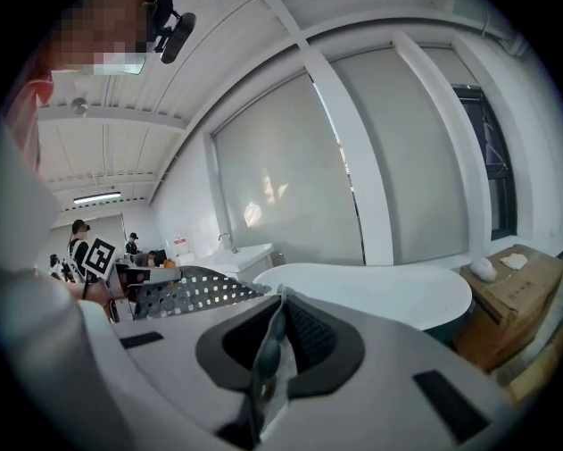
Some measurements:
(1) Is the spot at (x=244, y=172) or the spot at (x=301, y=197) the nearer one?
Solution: The spot at (x=301, y=197)
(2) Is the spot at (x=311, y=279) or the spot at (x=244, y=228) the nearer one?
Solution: The spot at (x=311, y=279)
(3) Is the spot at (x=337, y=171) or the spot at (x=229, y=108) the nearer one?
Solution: The spot at (x=337, y=171)
